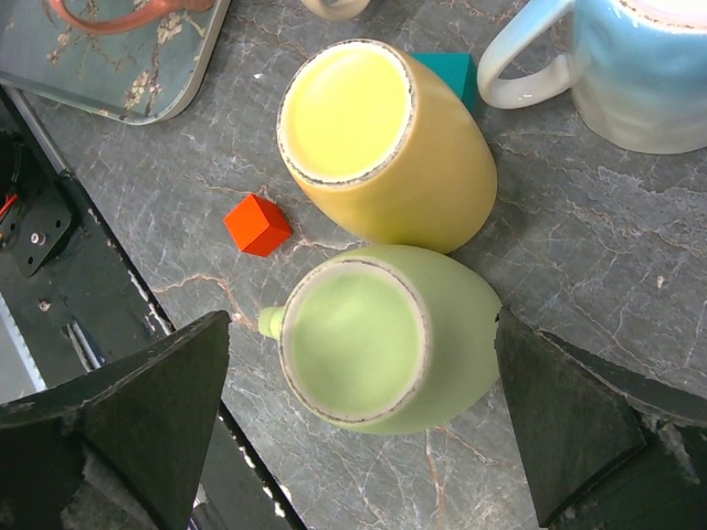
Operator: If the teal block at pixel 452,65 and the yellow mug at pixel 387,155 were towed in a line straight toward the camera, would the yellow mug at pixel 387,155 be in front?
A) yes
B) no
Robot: A) yes
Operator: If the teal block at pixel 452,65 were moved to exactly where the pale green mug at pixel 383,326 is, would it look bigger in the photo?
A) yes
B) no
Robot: A) yes
